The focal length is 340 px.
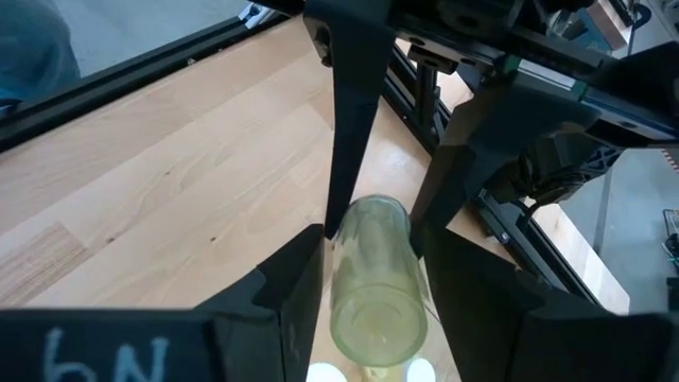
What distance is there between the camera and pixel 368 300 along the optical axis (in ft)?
0.259

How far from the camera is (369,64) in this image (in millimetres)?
112

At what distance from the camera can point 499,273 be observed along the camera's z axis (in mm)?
76

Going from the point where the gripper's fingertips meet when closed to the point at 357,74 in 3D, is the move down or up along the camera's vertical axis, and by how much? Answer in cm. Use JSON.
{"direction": "up", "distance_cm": 5.7}

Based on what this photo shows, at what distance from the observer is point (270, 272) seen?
0.077 metres

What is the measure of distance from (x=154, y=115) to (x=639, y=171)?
4.287 metres

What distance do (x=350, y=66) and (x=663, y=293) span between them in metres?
3.681

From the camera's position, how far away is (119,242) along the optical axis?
10.43 inches

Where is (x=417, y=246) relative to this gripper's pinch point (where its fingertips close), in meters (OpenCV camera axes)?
(0.018, 0.002, 0.016)

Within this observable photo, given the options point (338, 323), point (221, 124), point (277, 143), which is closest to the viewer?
point (338, 323)

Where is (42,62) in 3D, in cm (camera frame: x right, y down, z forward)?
(-24.3, -10.6, 28.1)

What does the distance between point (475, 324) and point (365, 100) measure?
3.01 inches

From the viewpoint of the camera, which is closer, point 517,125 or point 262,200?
point 517,125

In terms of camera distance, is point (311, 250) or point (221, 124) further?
point (221, 124)

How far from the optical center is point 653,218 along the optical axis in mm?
3078

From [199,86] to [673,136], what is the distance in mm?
351

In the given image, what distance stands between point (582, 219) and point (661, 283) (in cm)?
105.5

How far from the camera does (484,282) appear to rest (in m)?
0.071

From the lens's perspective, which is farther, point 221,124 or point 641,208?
point 641,208

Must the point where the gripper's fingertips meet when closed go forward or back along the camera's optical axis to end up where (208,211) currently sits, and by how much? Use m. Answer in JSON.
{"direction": "forward", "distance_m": 0.198}

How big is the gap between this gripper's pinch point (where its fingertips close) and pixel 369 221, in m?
0.010

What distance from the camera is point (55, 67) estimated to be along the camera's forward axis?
0.926 ft

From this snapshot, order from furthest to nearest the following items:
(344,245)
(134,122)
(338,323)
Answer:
(134,122), (344,245), (338,323)

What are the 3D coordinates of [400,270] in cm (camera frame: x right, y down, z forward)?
(1.6, 2.0, 8.8)

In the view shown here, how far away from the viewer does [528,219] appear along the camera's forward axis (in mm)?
513

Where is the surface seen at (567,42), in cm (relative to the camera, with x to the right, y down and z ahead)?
(7.7, -5.0, 11.4)

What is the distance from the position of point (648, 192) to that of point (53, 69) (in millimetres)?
4364
